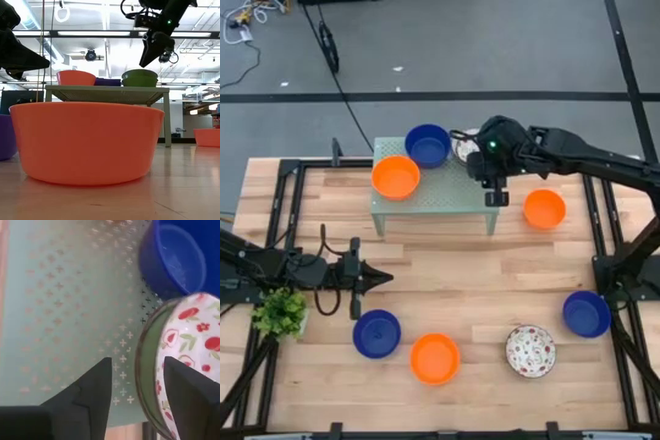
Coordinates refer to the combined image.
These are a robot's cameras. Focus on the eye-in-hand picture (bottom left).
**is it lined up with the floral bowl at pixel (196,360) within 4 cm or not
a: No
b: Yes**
a

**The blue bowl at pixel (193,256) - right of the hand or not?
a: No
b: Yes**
b

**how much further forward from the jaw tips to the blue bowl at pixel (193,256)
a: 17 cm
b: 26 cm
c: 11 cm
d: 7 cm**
a

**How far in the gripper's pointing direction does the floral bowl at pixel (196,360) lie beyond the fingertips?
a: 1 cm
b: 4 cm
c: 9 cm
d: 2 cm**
c

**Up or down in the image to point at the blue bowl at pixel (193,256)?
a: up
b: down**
a

